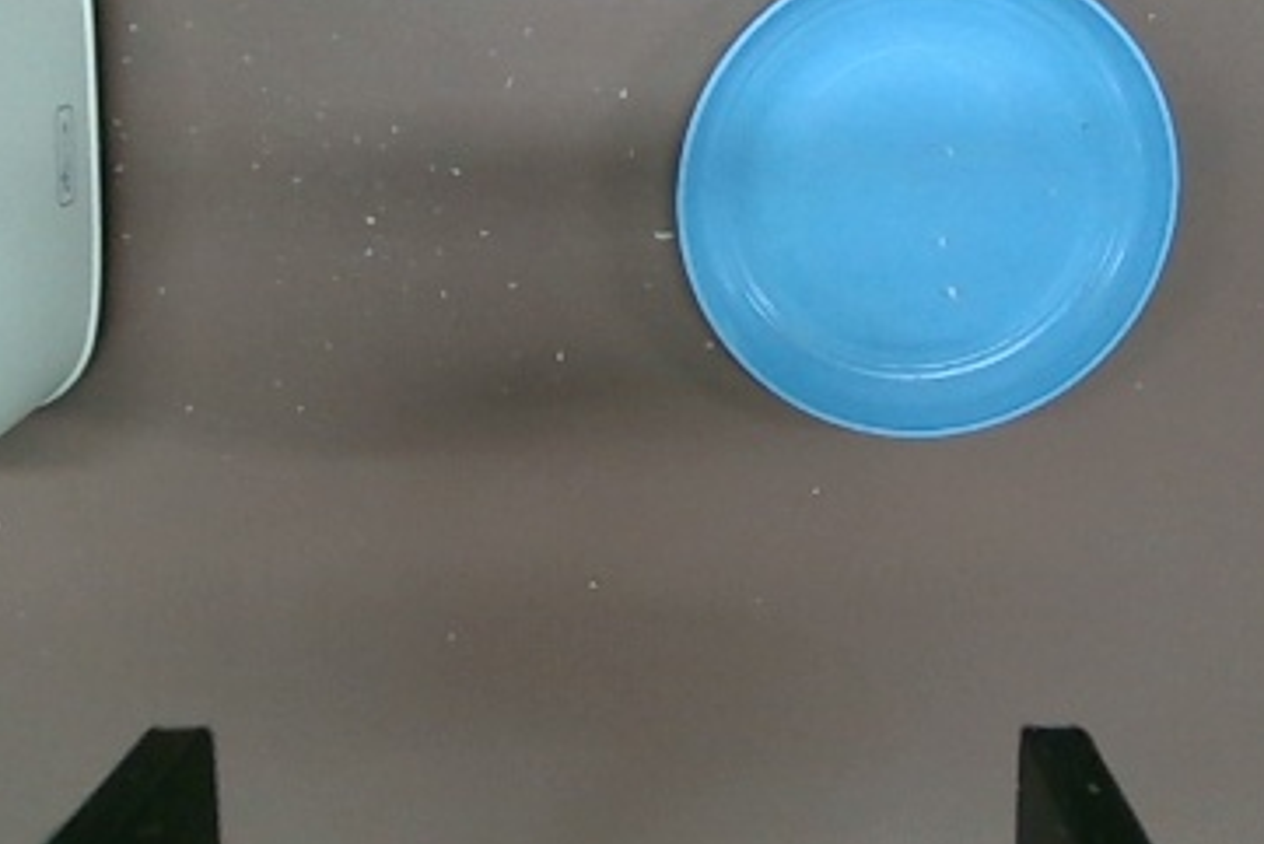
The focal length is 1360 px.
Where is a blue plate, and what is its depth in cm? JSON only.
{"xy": [926, 208], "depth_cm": 55.7}
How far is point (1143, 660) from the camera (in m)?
0.620
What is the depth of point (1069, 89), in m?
0.543
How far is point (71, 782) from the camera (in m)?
0.621
